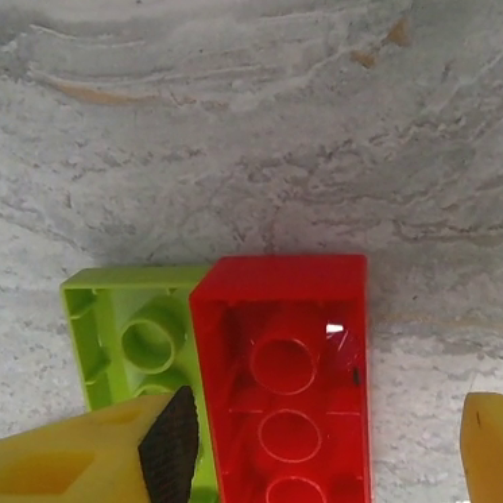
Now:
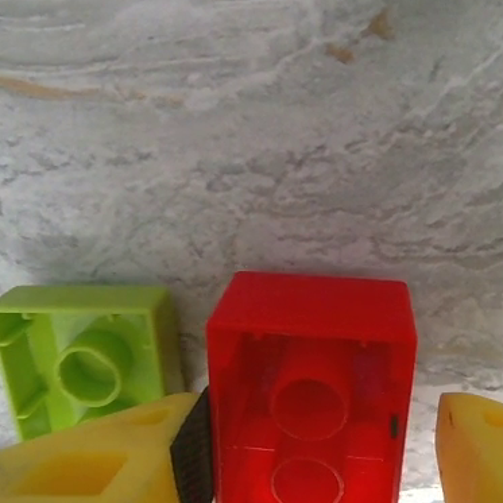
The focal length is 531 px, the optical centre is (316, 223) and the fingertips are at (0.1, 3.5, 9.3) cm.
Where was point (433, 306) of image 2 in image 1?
[450, 282]
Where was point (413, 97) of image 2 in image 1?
[427, 96]
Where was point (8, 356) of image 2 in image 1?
[78, 329]
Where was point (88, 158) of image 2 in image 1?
[146, 155]
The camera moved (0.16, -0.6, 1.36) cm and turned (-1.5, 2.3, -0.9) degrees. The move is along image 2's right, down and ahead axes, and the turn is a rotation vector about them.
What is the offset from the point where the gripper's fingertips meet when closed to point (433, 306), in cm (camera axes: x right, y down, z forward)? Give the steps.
Match in image 1: (450, 282)
Lens distortion: small
With the camera's turn undone = (450, 282) rotated by (1.5, -2.3, 0.9) degrees = (426, 269)
Shift in y = 269 − 306 = -37 px
Pixels from centre = 269 − 223 = 46 px
Depth = (focal length × move down − pixels from centre × move ahead) ÷ shift = (531 × (-0.6) − 46 × 1.36) ÷ (-37) = (-318.6 − 62.56) ÷ (-37) = -381.16 ÷ (-37) = 10.3 cm
Right of the camera = (x − centre x) × depth ÷ focal length = (433 − 316) × 10.3 ÷ 531 = 2.3 cm
Down from the camera = (y − centre y) × depth ÷ focal length = (306 − 223) × 10.3 ÷ 531 = 1.6 cm
From the fingertips = (right, down, depth) − fingertips = (2.3, 1.6, 10.3) − (0.1, 3.5, 9.3) = (2.2, -1.9, 1.0) cm
Would the fingertips close on that exact spot? no
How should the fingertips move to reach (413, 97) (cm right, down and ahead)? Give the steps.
Match in image 1: (427, 96)
Lens distortion: small, but the shift is too small to rely on once the turn is undone
Depth by eye ≈ 8.9 cm
Right of the camera = (x − centre x) × depth ÷ focal length = (413 − 316) × 8.9 ÷ 531 = 1.6 cm
Down from the camera = (y − centre y) × depth ÷ focal length = (97 − 223) × 8.9 ÷ 531 = -2.1 cm
From the fingertips = (right, down, depth) − fingertips = (1.6, -2.1, 8.9) − (0.1, 3.5, 9.3) = (1.5, -5.6, -0.4) cm
Would the fingertips close on that exact spot? no
